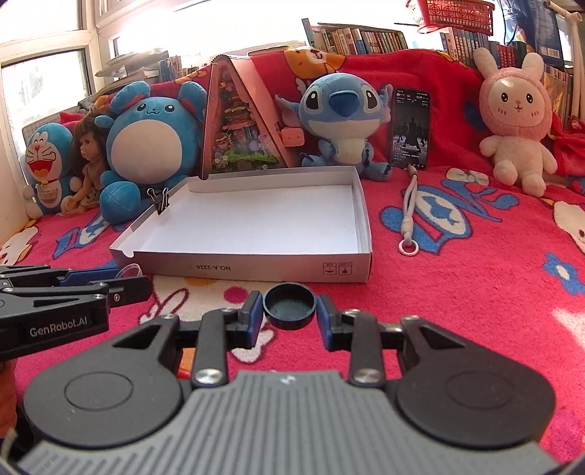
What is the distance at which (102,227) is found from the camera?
411mm

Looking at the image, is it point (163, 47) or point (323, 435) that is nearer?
point (323, 435)

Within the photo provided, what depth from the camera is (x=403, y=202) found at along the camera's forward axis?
35.6 cm

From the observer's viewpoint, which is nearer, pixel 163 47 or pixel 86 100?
pixel 163 47

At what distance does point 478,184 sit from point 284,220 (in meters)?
0.35

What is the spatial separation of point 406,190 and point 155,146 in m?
0.44

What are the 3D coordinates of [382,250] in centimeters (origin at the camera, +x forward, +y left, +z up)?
(28.9, -10.4, -2.0)

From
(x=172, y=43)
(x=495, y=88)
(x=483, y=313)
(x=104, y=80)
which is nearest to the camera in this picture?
(x=483, y=313)

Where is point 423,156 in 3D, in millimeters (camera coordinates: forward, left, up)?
(483, -268, 152)

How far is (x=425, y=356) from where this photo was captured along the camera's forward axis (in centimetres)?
6.0

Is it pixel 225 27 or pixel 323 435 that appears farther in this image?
pixel 225 27

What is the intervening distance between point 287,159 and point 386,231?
0.24 meters

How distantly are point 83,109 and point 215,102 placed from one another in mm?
536

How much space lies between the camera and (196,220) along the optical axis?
388 millimetres

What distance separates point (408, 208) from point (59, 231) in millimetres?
654

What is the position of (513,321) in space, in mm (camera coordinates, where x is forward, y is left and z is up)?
(173, -202, -80)

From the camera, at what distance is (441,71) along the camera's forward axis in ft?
1.36

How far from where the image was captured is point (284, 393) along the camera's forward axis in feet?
0.17

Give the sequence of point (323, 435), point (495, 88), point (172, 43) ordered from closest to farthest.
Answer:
point (323, 435)
point (495, 88)
point (172, 43)

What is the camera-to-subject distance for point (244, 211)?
0.39 m

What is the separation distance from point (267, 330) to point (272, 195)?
25.4 centimetres

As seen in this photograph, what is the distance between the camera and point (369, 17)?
476 millimetres

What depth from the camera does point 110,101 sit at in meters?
0.49
